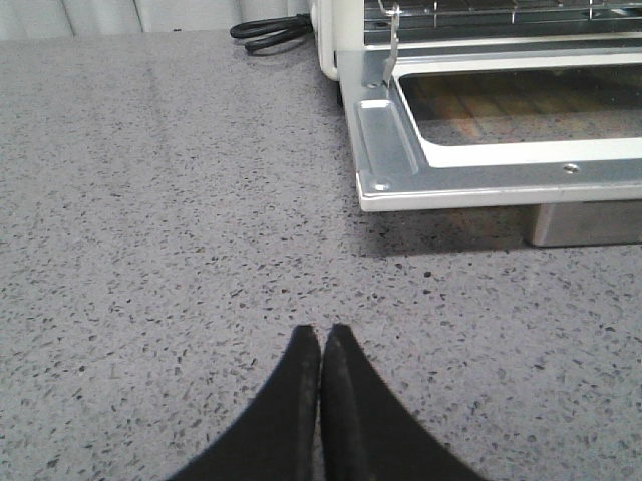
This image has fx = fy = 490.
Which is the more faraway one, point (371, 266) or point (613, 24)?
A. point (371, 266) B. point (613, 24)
B

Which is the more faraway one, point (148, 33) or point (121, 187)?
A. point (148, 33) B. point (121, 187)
A

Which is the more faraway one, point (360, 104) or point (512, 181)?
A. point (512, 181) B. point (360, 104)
B

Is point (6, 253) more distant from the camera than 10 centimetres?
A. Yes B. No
A

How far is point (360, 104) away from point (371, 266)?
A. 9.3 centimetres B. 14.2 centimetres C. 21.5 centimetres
A

